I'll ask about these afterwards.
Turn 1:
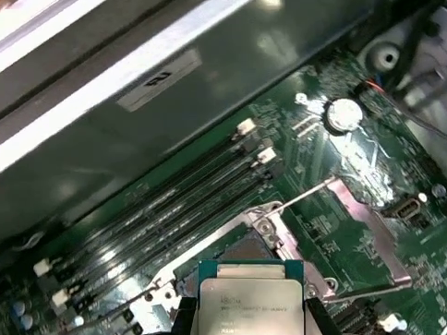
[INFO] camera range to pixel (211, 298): 148 mm
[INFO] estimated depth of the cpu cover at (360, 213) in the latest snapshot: 169 mm
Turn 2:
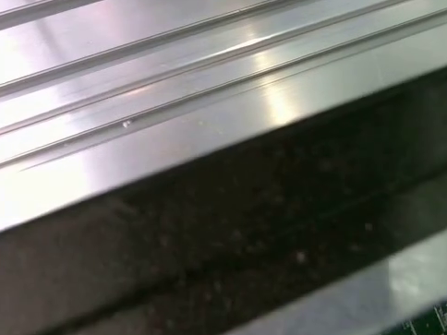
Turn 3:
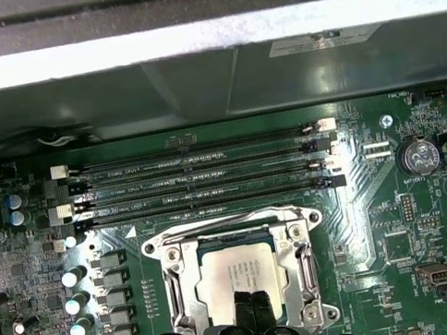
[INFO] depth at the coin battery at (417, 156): 204 mm
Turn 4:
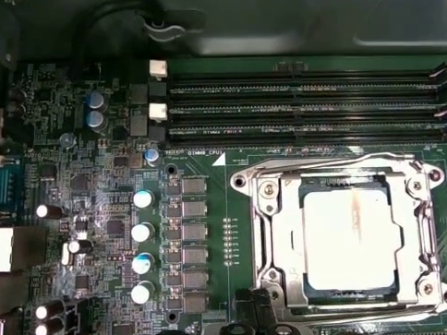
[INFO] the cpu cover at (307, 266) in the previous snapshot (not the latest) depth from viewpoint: 201 mm
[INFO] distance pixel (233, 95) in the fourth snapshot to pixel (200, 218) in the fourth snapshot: 61 mm
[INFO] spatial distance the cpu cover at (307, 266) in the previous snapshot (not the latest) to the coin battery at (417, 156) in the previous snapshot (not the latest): 88 mm
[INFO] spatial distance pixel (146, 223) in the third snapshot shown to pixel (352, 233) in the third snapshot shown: 117 mm
